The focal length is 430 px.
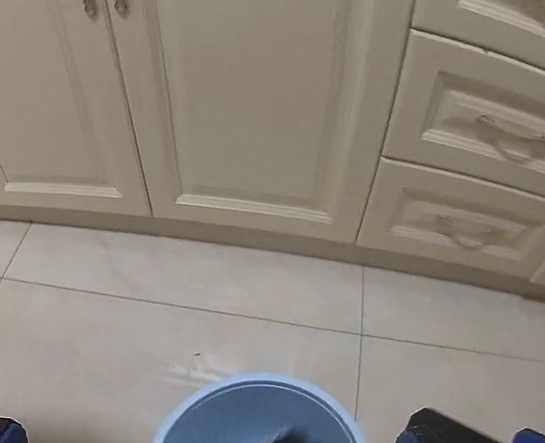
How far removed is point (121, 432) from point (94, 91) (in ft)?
1.590

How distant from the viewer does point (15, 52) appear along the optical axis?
0.520 meters

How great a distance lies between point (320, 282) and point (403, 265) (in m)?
0.152

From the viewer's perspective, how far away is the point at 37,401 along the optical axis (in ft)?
1.962

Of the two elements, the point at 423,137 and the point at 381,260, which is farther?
the point at 381,260

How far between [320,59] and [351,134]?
0.377 ft

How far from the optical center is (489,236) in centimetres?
67.2

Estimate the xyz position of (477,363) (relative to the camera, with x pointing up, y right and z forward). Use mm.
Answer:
(-228, 363, 711)

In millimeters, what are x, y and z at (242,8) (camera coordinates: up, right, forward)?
(236, -26, 464)

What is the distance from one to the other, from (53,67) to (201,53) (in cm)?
20.7

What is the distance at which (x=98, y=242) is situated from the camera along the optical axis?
32.34 inches

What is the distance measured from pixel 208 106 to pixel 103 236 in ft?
1.280

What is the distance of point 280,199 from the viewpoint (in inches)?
27.34

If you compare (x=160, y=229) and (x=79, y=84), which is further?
(x=160, y=229)

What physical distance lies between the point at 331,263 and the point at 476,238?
0.269 m

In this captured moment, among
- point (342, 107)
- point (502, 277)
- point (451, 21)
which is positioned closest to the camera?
point (451, 21)

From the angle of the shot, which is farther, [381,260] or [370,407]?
[381,260]

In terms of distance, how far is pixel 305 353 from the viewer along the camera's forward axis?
69.8 centimetres

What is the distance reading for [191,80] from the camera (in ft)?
1.796

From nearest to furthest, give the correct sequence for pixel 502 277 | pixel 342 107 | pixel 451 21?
pixel 451 21
pixel 342 107
pixel 502 277

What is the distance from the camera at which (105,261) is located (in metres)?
0.796

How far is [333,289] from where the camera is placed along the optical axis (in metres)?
0.789

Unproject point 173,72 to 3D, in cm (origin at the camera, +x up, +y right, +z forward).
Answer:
(18.9, -11.7, 54.0)
